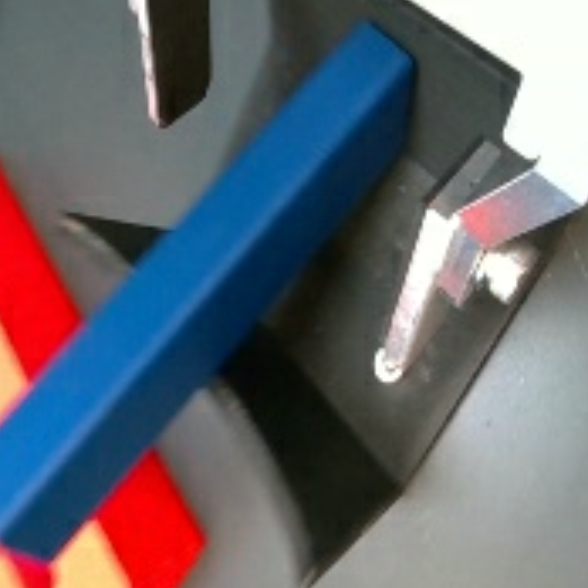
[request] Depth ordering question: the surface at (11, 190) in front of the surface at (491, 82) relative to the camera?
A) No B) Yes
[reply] A
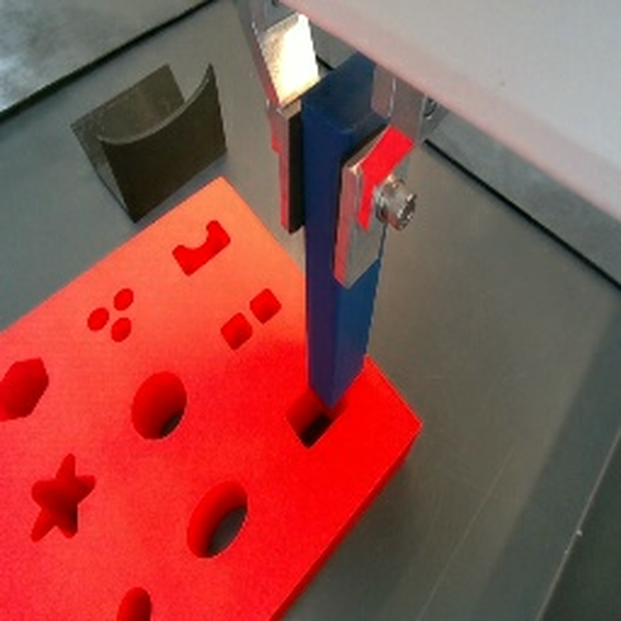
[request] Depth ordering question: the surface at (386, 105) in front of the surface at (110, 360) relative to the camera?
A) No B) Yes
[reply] B
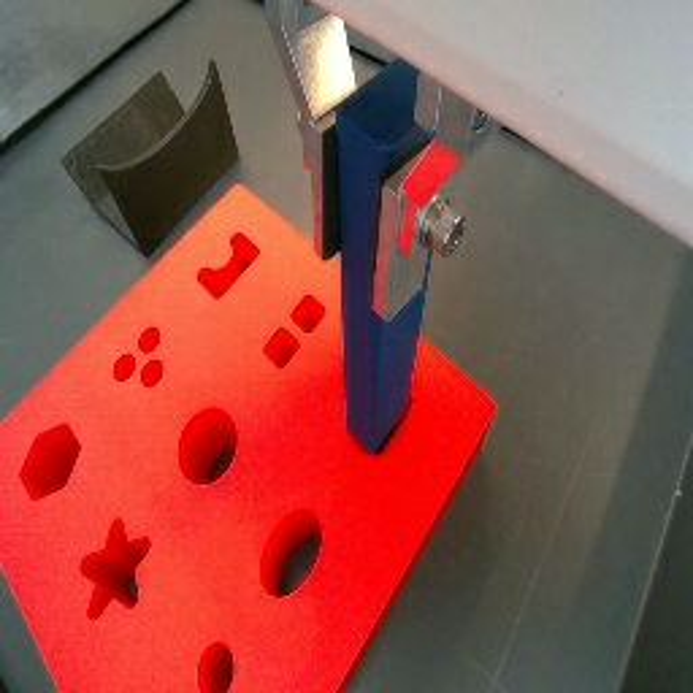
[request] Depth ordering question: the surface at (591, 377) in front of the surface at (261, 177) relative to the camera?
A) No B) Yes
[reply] B
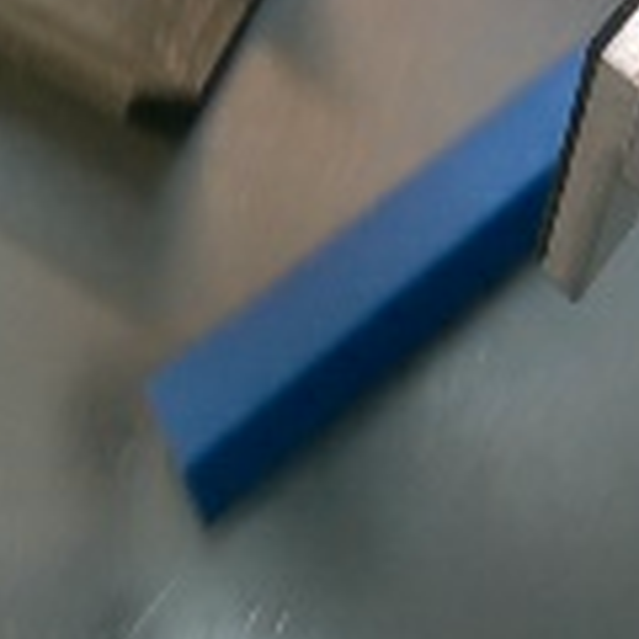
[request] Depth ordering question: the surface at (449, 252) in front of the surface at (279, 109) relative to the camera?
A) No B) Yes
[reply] B
